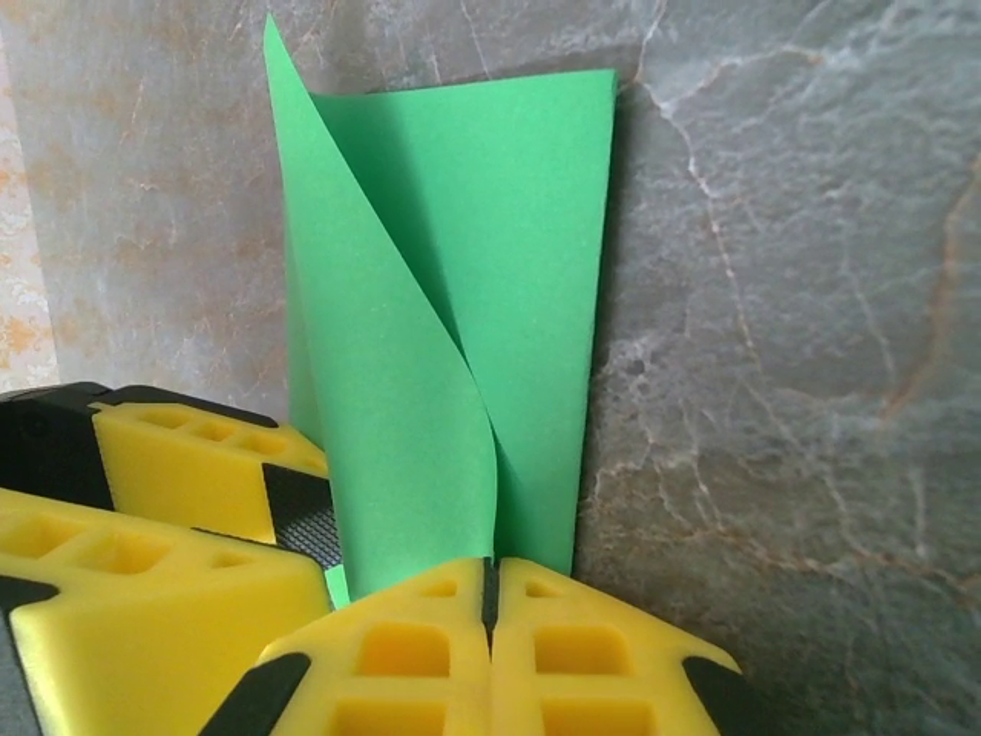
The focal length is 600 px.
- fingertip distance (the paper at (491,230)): 54mm
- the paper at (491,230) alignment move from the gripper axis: left 1mm / up 53mm
